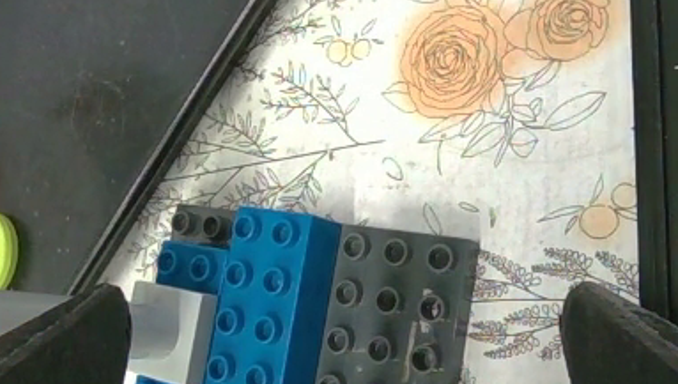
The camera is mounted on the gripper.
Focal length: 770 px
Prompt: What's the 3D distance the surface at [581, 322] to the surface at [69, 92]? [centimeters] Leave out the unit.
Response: 30.2

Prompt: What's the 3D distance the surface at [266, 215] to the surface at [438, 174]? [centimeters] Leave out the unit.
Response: 6.0

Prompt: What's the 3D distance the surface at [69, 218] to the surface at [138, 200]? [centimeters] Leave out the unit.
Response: 6.5

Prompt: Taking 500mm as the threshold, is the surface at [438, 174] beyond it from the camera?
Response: no

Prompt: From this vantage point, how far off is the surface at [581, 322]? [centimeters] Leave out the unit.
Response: 13.7

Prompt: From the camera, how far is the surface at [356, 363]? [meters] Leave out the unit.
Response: 0.254

